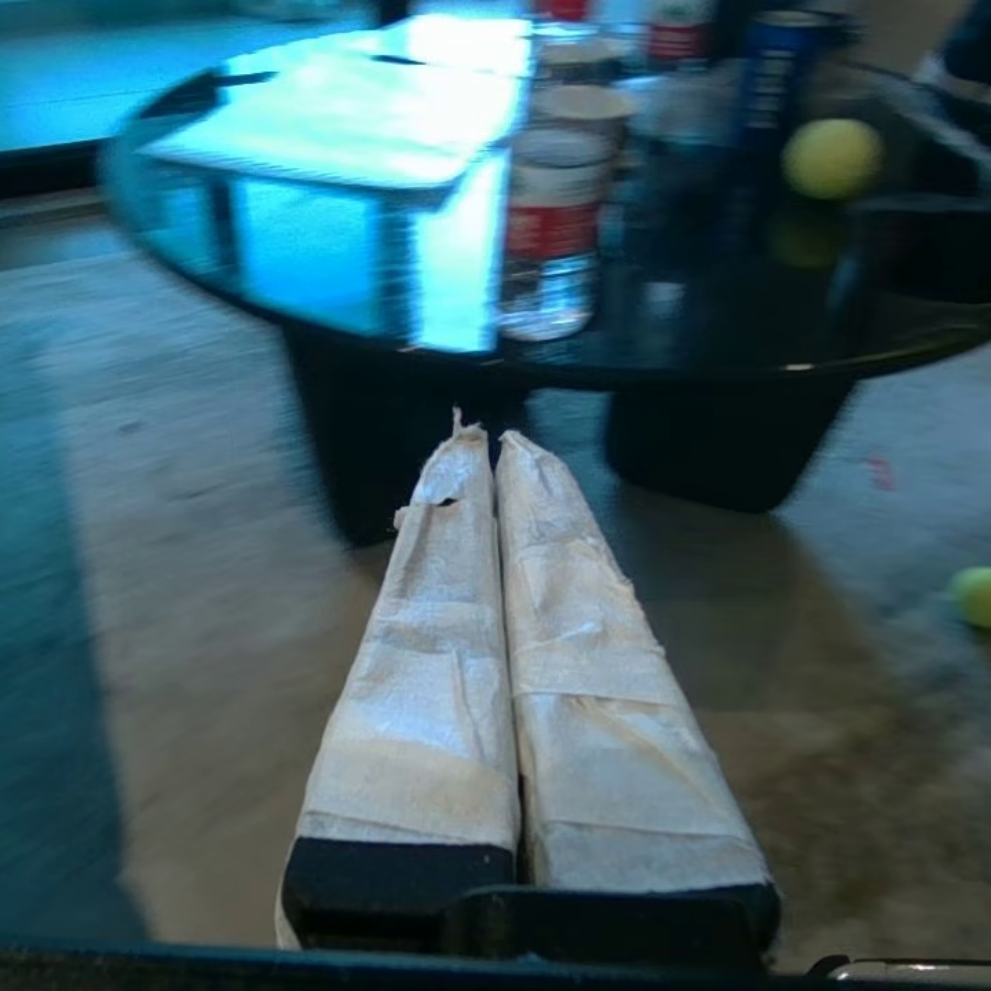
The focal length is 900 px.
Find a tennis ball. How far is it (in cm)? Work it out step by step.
Position in the image: (829, 149)
Endpoints: (782, 158), (881, 158)
Apparent span = 881 - 782 = 99 px
Real span ≈ 8.5 cm
Depth = focal length · real span / apparent span = 900 · 8.5 / 99 = 77.3 cm
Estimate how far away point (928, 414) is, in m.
1.296
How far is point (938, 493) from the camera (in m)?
1.162
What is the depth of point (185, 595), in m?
1.038
